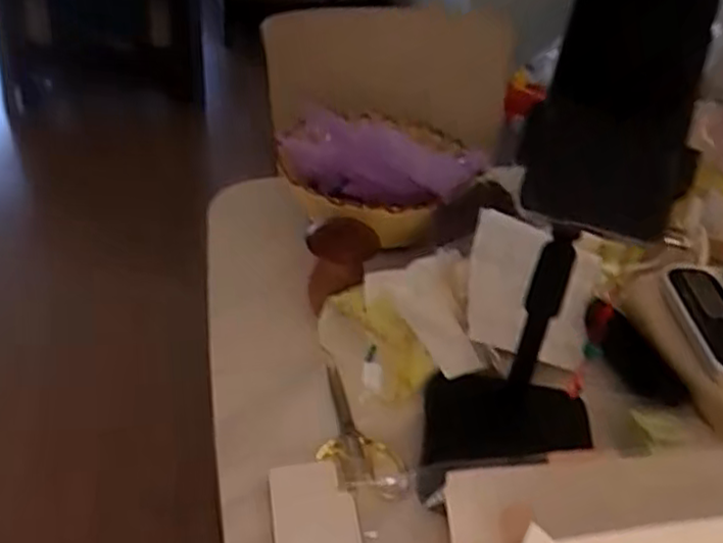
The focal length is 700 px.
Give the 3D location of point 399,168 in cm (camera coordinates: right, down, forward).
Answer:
(3.7, -10.0, 68.5)

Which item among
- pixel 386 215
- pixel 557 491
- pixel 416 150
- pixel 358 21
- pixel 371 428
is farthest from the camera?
pixel 358 21

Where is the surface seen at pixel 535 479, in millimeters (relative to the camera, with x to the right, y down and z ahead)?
(110, 131, 443)

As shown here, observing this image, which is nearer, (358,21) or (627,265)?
(627,265)

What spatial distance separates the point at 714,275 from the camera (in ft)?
1.975

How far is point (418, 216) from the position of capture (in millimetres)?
635

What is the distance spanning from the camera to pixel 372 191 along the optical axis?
2.207ft

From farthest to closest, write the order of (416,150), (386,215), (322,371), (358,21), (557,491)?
1. (358,21)
2. (416,150)
3. (386,215)
4. (322,371)
5. (557,491)

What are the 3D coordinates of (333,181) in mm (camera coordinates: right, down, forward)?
(-26, -84, 653)

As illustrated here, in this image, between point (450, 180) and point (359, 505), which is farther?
point (450, 180)

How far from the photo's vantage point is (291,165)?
70.9 cm

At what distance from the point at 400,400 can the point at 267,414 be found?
0.102 m

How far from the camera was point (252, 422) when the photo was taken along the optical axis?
1.723 ft

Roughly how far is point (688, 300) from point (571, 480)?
8.55 inches

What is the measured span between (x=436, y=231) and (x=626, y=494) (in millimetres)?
300

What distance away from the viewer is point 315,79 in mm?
1213

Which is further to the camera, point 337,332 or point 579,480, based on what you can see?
point 337,332

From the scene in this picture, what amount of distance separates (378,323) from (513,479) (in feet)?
0.507

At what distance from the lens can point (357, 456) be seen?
1.598 feet

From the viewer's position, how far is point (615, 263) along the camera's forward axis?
618mm

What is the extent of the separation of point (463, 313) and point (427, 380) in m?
0.058

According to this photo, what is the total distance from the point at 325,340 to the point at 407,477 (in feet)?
0.482

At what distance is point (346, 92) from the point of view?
127.5 centimetres
